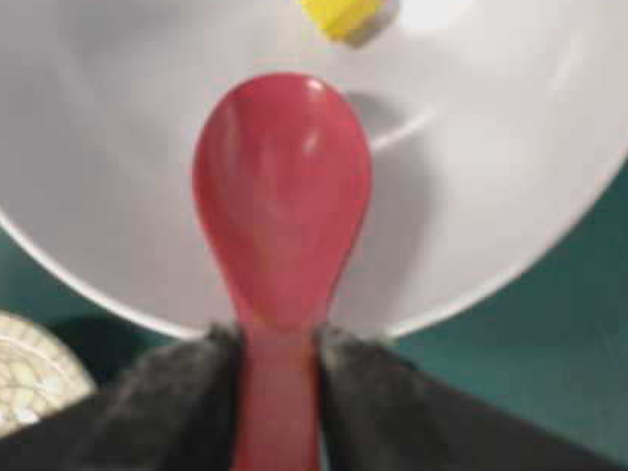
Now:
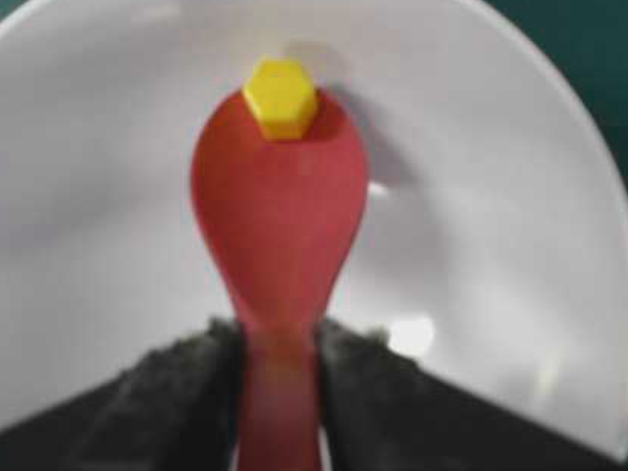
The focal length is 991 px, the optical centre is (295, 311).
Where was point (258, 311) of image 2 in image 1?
moved
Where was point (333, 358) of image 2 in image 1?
on the gripper
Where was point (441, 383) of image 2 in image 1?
on the gripper
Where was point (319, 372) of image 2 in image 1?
on the gripper
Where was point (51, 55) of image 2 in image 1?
out of view
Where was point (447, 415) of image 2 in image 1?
on the gripper
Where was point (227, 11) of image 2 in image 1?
out of view
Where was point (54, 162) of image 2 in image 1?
out of view
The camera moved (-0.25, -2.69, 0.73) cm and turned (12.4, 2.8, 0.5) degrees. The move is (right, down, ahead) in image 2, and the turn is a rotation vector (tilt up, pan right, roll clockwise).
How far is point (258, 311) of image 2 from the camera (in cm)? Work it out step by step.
Same point in image 1: it moved, so can't triangulate
Depth ~ 16.1 cm
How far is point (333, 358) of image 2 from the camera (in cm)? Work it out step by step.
Same point in image 1: it moves with the camera, so can't triangulate
Depth ~ 13.3 cm
